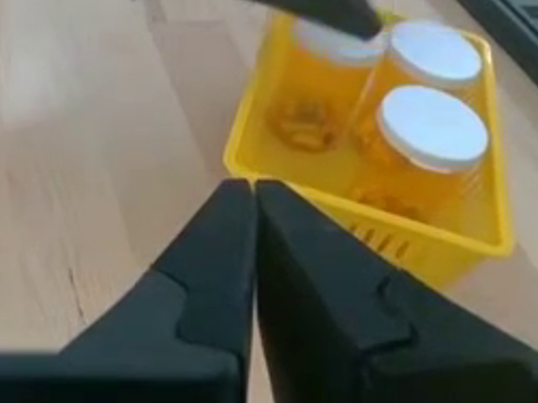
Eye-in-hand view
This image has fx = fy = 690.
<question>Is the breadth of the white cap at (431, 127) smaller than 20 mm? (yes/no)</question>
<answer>no</answer>
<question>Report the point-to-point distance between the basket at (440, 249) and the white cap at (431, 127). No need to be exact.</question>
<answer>approximately 52 mm</answer>
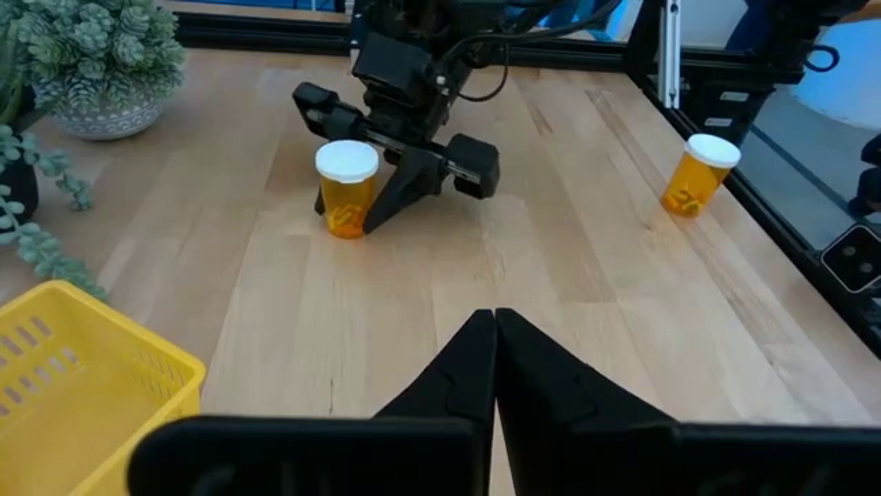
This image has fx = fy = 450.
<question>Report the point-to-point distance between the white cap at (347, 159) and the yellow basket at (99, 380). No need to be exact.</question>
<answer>approximately 202 mm</answer>
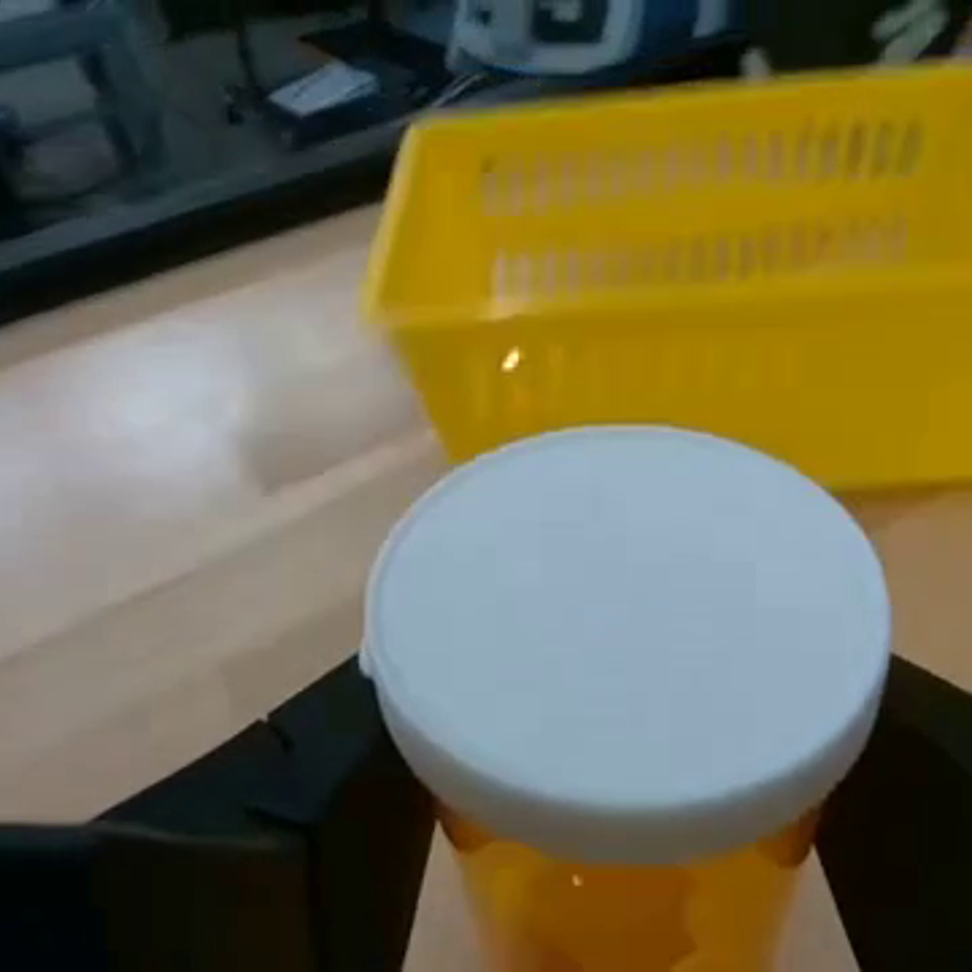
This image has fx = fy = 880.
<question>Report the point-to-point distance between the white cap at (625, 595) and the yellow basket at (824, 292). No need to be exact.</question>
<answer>approximately 93 mm</answer>
